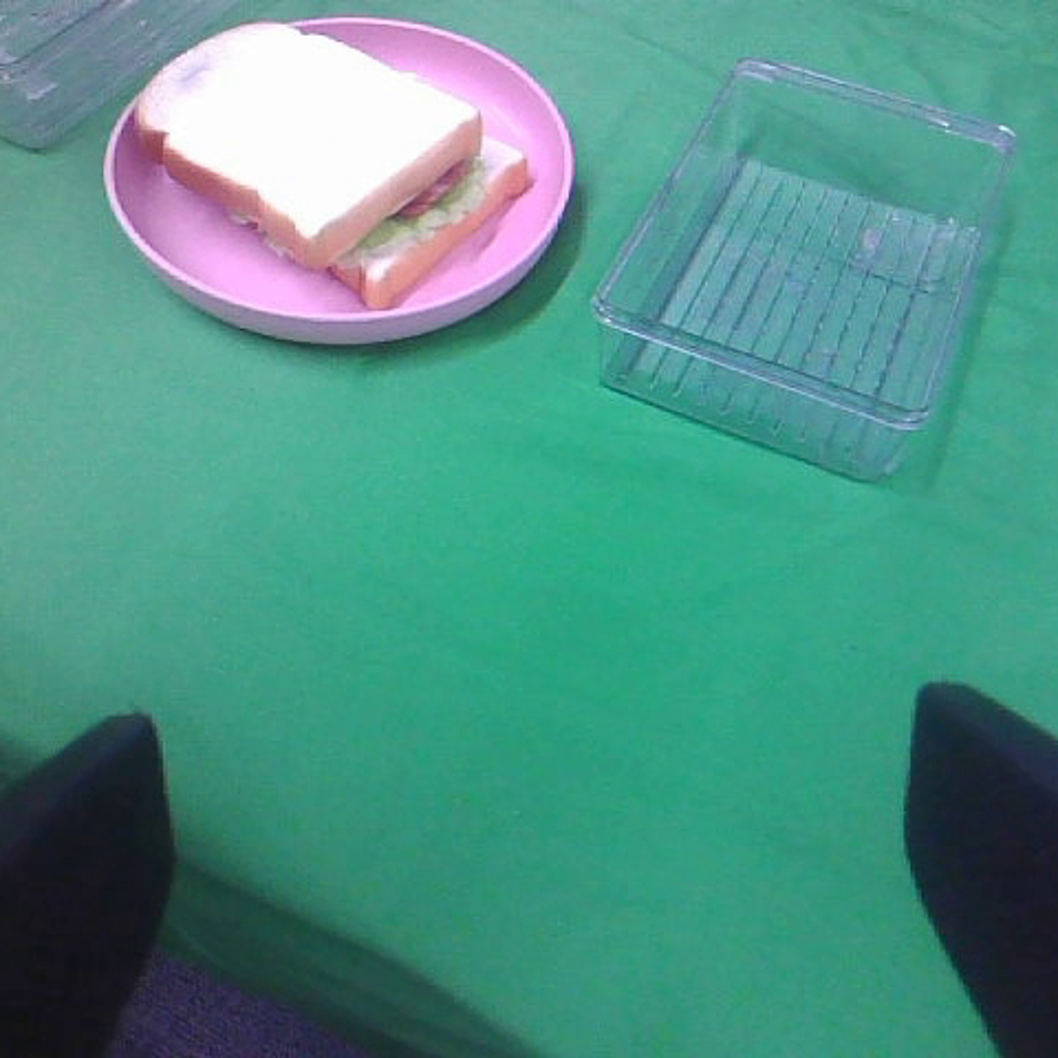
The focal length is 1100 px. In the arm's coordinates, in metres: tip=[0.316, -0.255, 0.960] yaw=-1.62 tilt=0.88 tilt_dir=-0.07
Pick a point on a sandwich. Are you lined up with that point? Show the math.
Sandwich: pixel (314, 144)
Spot straight below the gripper: (477, 992)
Error right in the image ≈ -0.077 m
Error up in the image ≈ 0.342 m
Image right, in the arm's axes = (cos(yaw), sin(yaw)) = (cos(-1.62), sin(-1.62)) = (-0.049, -0.999)
Image up, in the arm's axes = (-sin(yaw), cos(yaw)) = (0.999, -0.049)
Move = error right × image right + error up × image up = -0.077 × (-0.049, -0.999) + 0.342 × (0.999, -0.049) = (0.345, 0.060) m
New position = tip + move = (0.316, -0.255) + (0.345, 0.060) = (0.661, -0.195) m
Distance to move = √(0.345² + 0.060²) = 0.350 m
Lined up (within 0.02 m)? 0.350 ≥ 0.02, so no
